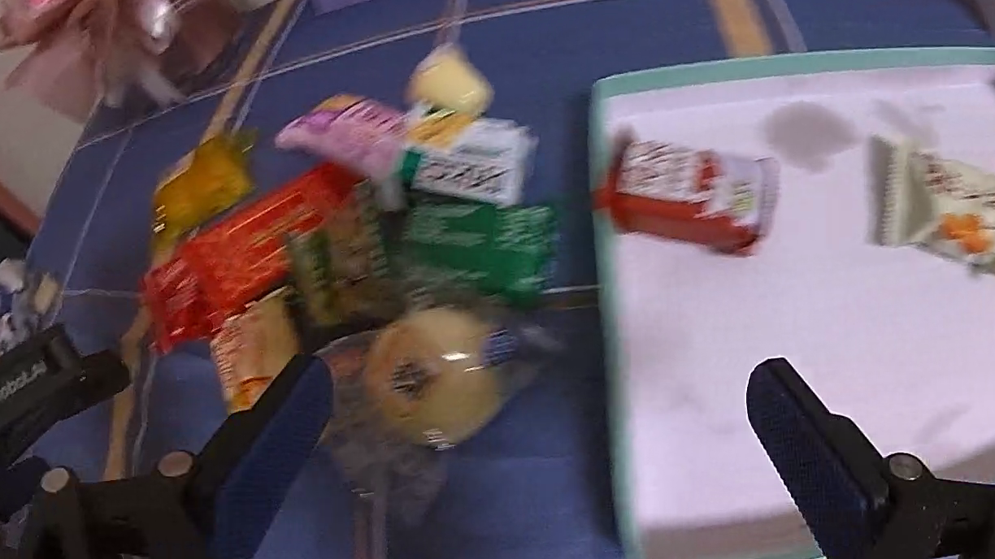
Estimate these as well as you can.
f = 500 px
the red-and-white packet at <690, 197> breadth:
44 mm
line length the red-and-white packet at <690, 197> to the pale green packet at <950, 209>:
132 mm
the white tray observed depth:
186 mm
